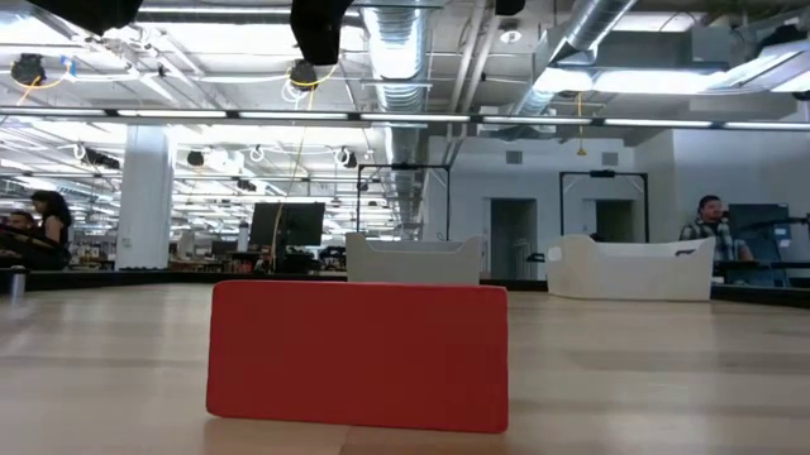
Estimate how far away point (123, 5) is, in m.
0.295
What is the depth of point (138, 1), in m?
0.310
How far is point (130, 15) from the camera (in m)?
0.311
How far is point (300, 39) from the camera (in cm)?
30.0
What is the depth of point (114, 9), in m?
0.265
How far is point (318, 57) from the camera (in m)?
0.311
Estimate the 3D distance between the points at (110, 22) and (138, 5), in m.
0.059
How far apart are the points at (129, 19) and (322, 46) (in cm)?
15.1
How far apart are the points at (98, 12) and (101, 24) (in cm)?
5.0
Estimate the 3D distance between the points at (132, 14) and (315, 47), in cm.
14.4
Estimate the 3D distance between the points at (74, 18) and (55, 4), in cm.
1.4
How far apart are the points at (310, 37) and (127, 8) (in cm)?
14.3
